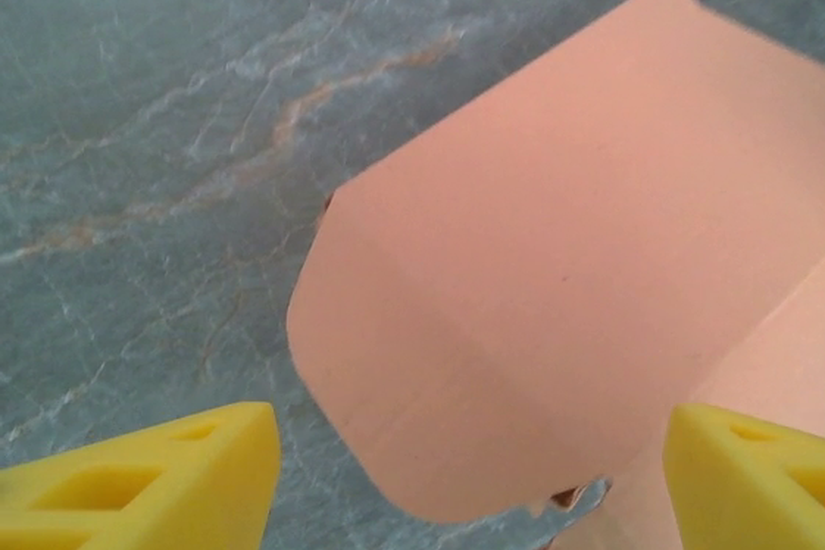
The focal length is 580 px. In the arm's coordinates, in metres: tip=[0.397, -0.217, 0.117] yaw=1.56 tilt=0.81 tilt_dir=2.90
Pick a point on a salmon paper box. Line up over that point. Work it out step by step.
Salmon paper box: pixel (662, 221)
Spot straight below the gripper: (436, 426)
Offset right in the picture: about 0.057 m
Offset up in the picture: about 0.049 m
Picture right, in the arm's axes = (cos(yaw), sin(yaw)) = (cos(1.56), sin(1.56)) = (0.011, 1.000)
Picture up, in the arm's axes = (-sin(yaw), cos(yaw)) = (-1.000, 0.011)
Move = offset right * picture right + offset up * picture up = 0.057 * (0.011, 1.000) + 0.049 * (-1.000, 0.011) = (-0.048, 0.058) m
New position = tip + move = (0.397, -0.217) + (-0.048, 0.058) = (0.349, -0.159) m
Distance to move = sqrt((-0.048)^2 + 0.058^2) = 0.075 m
Lined up already (within 0.02 m)? 0.075 >= 0.02, so no
